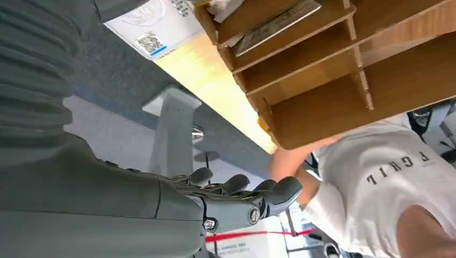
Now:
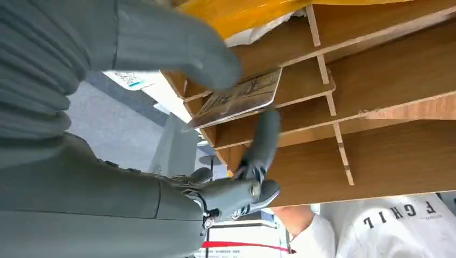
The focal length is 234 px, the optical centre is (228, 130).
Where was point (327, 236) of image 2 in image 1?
[335, 200]
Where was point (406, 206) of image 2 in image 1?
[403, 159]
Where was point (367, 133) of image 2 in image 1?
[375, 66]
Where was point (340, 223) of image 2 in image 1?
[345, 186]
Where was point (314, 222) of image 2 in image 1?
[320, 189]
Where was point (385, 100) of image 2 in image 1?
[397, 16]
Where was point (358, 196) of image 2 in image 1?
[379, 118]
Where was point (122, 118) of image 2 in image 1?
[111, 126]
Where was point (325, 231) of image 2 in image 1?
[332, 196]
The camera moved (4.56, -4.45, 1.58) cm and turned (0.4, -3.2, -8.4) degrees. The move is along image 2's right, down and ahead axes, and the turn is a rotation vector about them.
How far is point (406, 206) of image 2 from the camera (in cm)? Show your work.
Match in image 1: (403, 159)
Lens distortion: small
Corrected for the turn = (403, 159) rotated by (-0.4, 3.2, 8.4) degrees = (418, 189)
Shift in y = 189 - 206 = -17 px
Pixels from centre = 189 - 130 = 59 px
Depth = (focal length * move down - pixels from centre * move ahead) / shift = (234 * (-4.45) - 59 * 1.58) / (-17) = (-1041.3 - 93.22) / (-17) = -1134.52 / (-17) = 66.7 cm
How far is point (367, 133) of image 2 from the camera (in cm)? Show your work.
Match in image 1: (375, 66)
Lens distortion: small
Corrected for the turn = (375, 66) rotated by (-0.4, 3.2, 8.4) degrees = (402, 89)
Shift in y = 89 - 133 = -44 px
Pixels from centre = 89 - 130 = -41 px
Depth = (focal length * move down - pixels from centre * move ahead) / shift = (234 * (-4.45) - (-41) * 1.58) / (-44) = (-1041.3 - (-64.78)) / (-44) = -976.52 / (-44) = 22.2 cm
